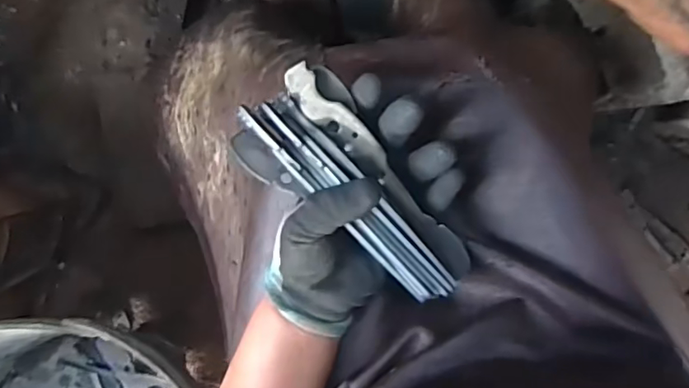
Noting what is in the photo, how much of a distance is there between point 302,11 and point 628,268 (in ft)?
2.20

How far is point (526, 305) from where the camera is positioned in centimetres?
41.1

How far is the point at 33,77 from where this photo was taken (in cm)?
92.4

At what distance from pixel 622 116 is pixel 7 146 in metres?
1.00

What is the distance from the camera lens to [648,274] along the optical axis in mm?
913

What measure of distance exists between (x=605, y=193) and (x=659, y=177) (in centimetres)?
9.4

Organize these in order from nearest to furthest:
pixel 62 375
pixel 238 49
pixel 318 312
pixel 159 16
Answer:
pixel 318 312
pixel 238 49
pixel 62 375
pixel 159 16

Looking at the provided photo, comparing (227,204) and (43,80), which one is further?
(43,80)

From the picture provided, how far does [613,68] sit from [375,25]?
1.155ft

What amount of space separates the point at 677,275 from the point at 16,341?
3.197 ft

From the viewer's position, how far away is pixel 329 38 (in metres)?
0.86

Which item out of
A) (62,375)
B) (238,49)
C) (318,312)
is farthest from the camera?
(62,375)

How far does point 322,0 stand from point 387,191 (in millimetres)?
562

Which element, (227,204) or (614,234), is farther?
(614,234)

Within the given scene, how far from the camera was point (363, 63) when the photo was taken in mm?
413

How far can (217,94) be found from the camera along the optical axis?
0.53 metres

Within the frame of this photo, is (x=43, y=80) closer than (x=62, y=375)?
No

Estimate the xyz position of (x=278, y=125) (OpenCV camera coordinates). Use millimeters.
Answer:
(-43, -45, 362)

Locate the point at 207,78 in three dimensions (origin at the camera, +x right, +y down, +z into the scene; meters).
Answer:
(-0.143, -0.120, 0.577)

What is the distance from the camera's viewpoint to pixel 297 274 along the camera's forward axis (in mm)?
364

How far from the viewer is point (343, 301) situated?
385 millimetres

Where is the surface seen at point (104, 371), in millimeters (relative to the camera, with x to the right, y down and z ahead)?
(-330, 244, 759)

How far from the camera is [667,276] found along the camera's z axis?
0.90 metres
